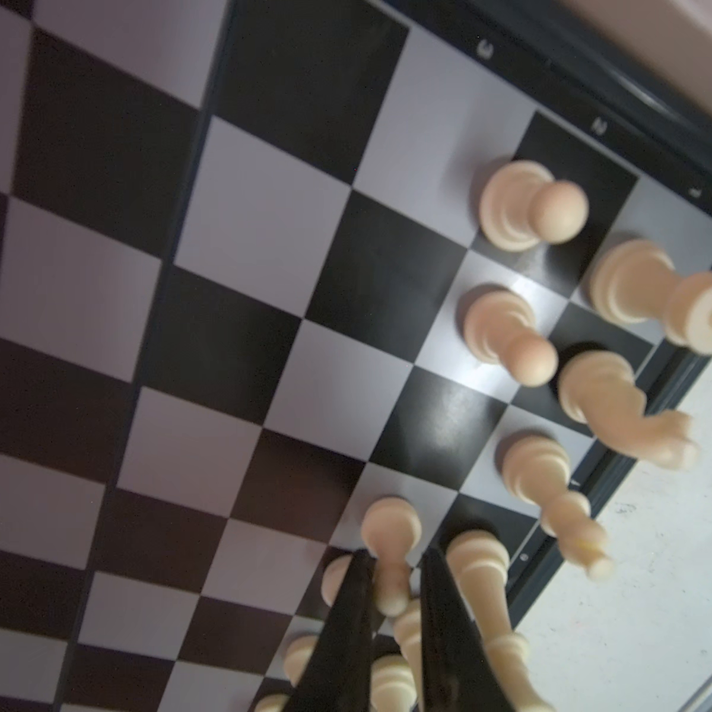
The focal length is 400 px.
<question>In a selfie-style mirrored version of this photo, is the board at pixel (161,258) on the right side?
A: no
B: yes</question>
<answer>B</answer>
<question>The pawn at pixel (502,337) would linger in the frame longest under a pan in which direction, right or left?
A: left
B: right</question>
<answer>B</answer>
<question>Suppose a half-photo thumbnail must exclude the pawn. Which half, left or right, should it show?
A: right
B: left</question>
<answer>B</answer>
